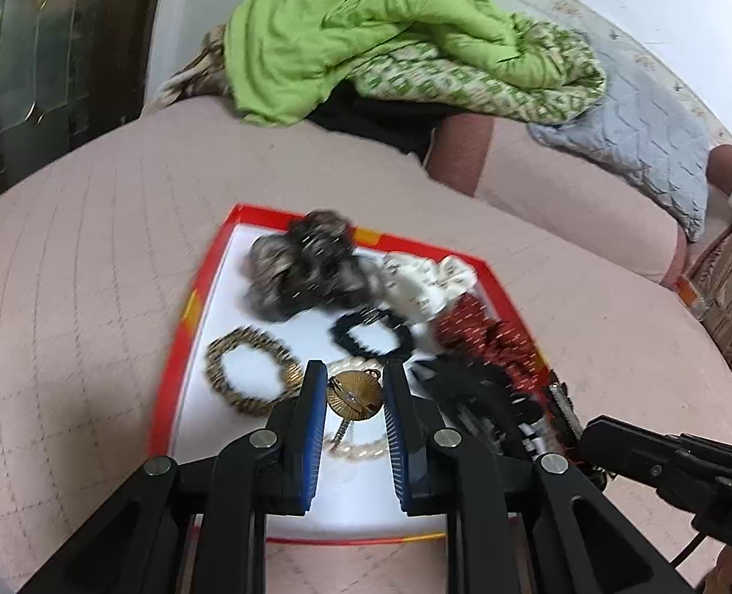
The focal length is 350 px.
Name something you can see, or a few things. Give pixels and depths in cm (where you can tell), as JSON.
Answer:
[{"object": "pink bed", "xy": [45, 299]}, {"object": "red tray", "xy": [177, 384], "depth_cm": 16.6}]

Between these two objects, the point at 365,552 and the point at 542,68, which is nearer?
the point at 365,552

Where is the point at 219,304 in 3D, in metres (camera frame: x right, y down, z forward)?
(-0.103, 0.006, 0.231)

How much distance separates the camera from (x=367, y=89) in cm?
59.6

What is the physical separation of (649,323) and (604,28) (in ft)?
2.707

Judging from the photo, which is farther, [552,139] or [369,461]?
[552,139]

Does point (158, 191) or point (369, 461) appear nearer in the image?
point (369, 461)

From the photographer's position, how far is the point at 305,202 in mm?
402

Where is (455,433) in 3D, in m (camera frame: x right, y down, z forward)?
(0.023, 0.035, 0.082)

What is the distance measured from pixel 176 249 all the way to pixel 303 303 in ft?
0.446

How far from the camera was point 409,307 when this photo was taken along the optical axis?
26.8 centimetres

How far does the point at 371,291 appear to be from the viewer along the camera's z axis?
0.830 ft

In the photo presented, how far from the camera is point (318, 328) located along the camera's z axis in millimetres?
244

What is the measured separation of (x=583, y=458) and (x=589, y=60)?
802 mm

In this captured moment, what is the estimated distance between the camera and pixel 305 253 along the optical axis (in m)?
0.225

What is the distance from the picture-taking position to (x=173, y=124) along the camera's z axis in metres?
0.473

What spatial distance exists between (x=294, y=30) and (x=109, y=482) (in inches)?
27.56

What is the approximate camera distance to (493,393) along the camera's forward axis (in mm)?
205
